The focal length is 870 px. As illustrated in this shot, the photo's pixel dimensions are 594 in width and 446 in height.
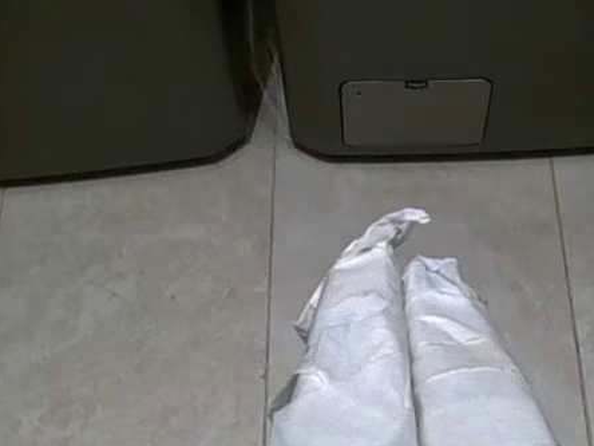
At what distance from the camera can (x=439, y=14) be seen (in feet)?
2.893

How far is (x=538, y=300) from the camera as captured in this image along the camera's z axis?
97.6 centimetres

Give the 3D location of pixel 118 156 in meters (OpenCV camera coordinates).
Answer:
(-0.216, -0.080, 1.083)

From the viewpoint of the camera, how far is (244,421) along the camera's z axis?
92.8cm

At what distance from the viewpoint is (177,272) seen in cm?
104.1

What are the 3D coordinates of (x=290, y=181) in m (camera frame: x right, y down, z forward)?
(-0.006, -0.050, 1.098)

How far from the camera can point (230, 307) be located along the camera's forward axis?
1008 mm

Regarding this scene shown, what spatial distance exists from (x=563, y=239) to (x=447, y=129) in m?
0.188

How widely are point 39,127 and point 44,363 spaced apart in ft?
0.888

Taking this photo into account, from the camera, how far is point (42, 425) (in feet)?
3.111

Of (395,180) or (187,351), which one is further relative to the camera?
(395,180)

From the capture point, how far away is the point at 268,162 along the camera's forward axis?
3.663 feet

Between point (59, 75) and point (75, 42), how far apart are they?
0.055 meters

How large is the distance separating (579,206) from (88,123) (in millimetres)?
585

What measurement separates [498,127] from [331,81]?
20.9cm

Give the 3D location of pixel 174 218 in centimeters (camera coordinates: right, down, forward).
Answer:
(-14.9, -0.4, 108.3)

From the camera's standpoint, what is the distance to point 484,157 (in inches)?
42.88

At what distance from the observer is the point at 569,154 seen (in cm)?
108.0

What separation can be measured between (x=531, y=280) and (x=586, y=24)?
0.927ft
